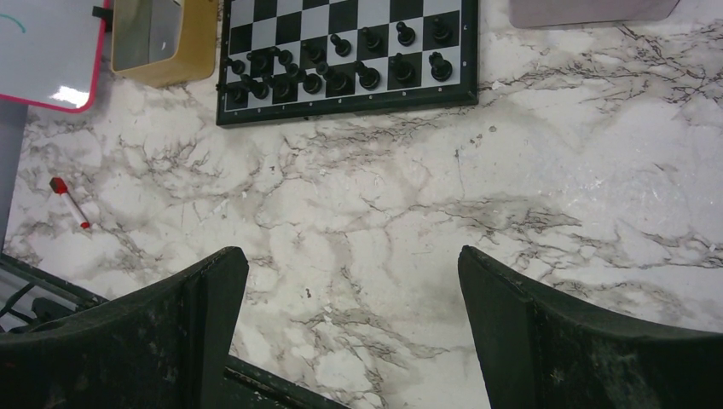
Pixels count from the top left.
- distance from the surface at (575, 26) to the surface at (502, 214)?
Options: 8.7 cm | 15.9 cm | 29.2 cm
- 15.9 cm
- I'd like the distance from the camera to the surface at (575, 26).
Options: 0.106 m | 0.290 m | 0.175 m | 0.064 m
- 0.290 m
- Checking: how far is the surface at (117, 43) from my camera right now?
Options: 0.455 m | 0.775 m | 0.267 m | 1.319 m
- 0.455 m
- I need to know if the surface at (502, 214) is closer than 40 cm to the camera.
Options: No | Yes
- Yes
